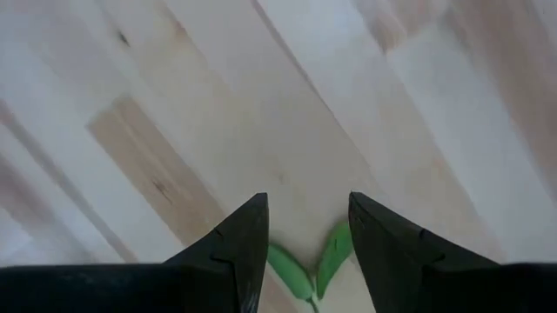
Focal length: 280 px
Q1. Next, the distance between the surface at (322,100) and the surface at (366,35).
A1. 4.5 cm.

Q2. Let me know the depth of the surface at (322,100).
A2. 17.3 cm.

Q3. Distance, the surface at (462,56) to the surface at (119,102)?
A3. 21.0 cm.

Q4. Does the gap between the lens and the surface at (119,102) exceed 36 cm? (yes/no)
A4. No.

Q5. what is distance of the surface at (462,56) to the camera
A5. 16.4 cm.

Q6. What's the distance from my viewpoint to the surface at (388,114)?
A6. 17.3 cm.

